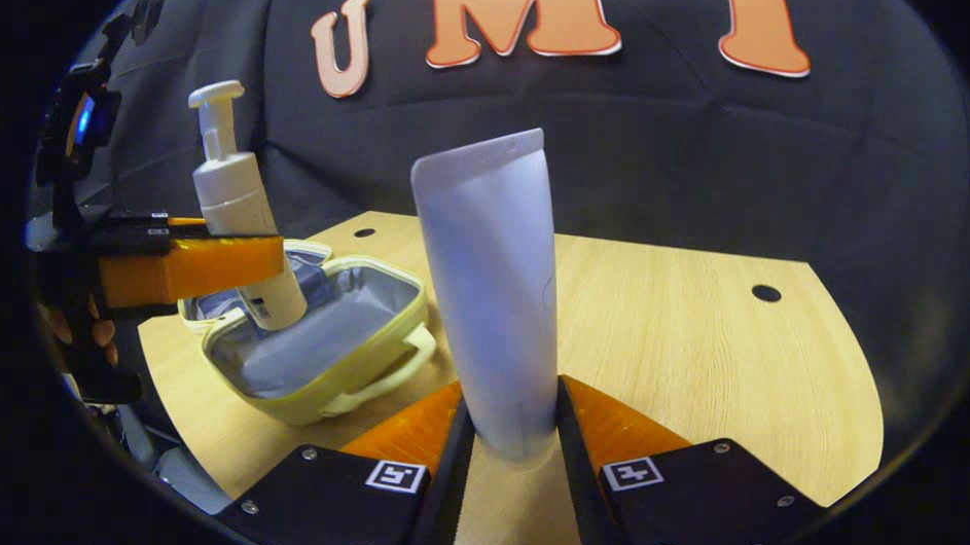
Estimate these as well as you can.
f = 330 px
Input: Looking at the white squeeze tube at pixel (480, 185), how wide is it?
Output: About 34 mm
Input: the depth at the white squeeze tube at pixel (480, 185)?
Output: About 76 mm
